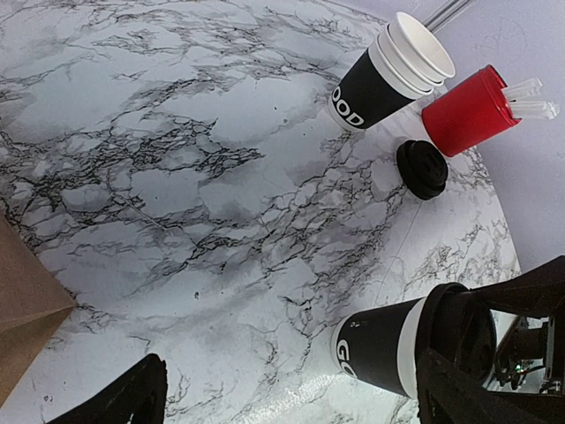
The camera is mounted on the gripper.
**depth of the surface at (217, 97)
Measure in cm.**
Approximately 27.8cm

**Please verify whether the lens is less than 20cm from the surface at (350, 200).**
No

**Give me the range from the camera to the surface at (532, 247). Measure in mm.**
Approximately 552mm

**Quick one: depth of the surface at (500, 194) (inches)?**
Approximately 23.8in

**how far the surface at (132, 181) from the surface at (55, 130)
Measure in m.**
Approximately 0.088m

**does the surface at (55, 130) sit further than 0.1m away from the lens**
Yes

